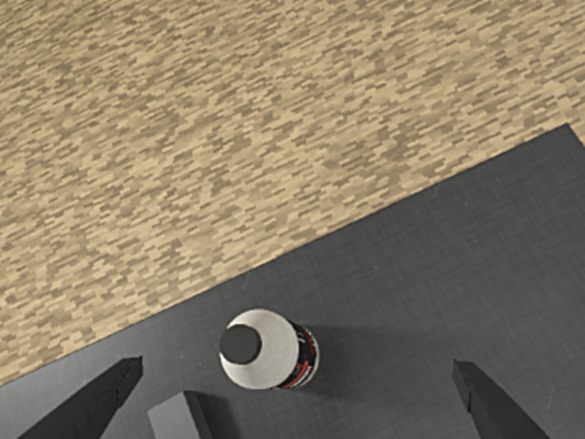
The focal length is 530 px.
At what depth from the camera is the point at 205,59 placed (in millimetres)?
1587

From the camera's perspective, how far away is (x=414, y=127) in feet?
4.474

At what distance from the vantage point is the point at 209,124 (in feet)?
4.967

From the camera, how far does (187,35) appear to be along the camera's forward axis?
64.19 inches

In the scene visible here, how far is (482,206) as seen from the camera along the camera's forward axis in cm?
55.6

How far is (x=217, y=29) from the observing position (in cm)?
161.1

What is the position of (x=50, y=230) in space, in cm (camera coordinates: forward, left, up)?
(153.2, 67.1, -2.9)

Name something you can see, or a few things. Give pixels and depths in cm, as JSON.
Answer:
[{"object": "bottle", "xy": [269, 351], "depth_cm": 43.1}]

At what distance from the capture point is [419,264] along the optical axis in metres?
0.554

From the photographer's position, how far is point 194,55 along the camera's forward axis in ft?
5.253
